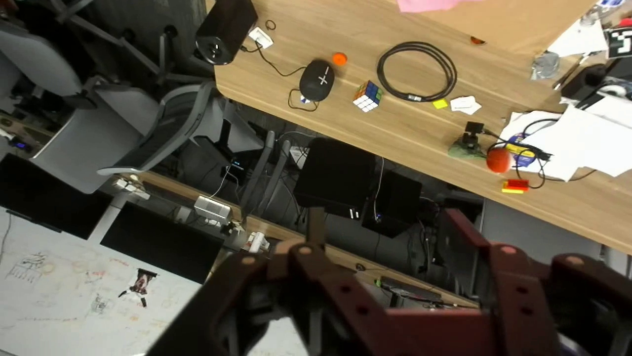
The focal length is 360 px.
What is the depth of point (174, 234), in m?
2.898
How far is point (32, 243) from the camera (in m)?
2.837
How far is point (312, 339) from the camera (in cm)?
10.6
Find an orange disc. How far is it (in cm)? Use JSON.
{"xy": [340, 58], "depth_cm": 103.6}
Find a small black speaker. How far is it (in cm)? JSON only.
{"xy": [317, 81], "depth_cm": 103.5}
